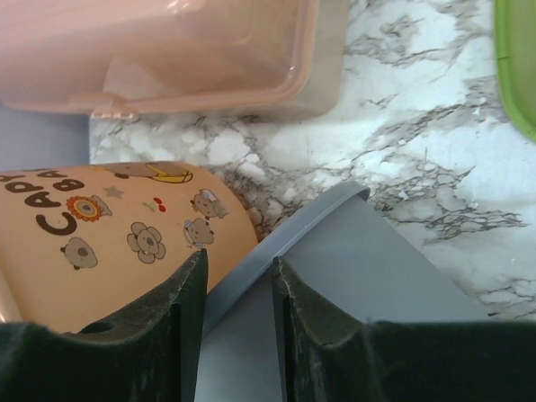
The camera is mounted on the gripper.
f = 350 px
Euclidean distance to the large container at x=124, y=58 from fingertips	17.0 cm
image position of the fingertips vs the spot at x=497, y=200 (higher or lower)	lower
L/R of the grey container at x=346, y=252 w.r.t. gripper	right
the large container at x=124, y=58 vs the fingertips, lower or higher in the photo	higher
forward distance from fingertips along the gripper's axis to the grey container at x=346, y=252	1.6 cm
